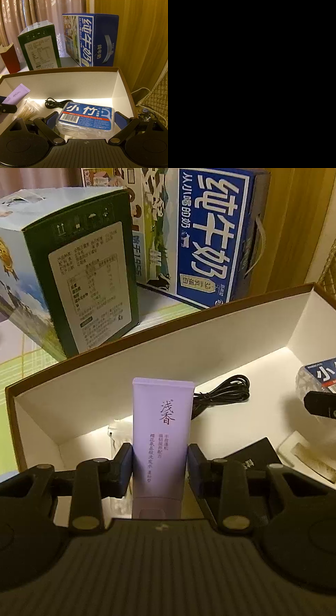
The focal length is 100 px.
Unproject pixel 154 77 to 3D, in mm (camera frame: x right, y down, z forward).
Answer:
(516, -53, 578)

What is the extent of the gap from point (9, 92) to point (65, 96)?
20.2cm

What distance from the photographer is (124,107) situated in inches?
7.04

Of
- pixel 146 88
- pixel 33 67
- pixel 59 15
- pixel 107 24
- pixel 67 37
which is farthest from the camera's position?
pixel 59 15

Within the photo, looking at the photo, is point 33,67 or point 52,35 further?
point 33,67

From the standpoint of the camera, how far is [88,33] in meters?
0.258

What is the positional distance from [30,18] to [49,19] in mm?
268

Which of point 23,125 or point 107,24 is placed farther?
point 107,24

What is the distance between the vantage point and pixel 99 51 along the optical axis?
278 mm

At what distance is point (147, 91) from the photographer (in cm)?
65.4

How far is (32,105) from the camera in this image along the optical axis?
0.272 meters

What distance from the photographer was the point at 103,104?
27.8 centimetres

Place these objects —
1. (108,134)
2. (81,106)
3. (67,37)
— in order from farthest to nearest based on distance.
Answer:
(67,37), (81,106), (108,134)

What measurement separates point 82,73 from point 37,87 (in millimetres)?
140

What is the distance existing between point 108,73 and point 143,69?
0.448 metres

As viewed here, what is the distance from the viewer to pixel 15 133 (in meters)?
0.052

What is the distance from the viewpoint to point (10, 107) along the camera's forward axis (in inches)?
5.81

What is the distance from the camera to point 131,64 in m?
0.504

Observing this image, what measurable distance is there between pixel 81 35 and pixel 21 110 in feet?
1.066

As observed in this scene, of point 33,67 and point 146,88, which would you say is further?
point 146,88

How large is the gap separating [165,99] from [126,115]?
47.2 centimetres

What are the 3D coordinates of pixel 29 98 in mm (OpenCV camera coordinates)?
(-193, 49, 299)

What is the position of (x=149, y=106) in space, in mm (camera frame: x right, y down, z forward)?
(468, 153, 556)
